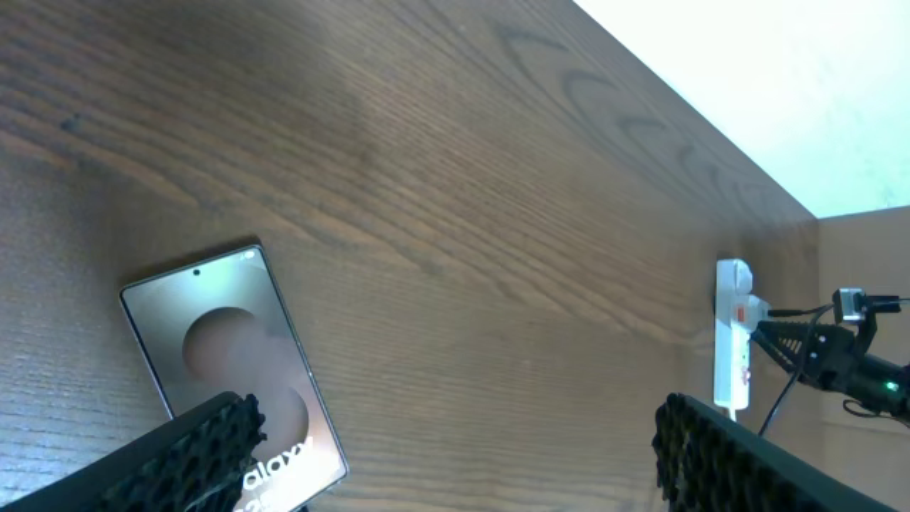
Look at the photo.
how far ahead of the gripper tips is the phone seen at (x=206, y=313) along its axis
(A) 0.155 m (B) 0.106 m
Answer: (A)
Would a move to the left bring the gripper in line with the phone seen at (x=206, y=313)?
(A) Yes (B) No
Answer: (A)
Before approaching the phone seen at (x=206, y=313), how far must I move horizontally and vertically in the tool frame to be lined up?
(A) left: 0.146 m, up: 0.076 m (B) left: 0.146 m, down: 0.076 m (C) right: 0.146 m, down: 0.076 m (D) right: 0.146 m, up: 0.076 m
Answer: (B)
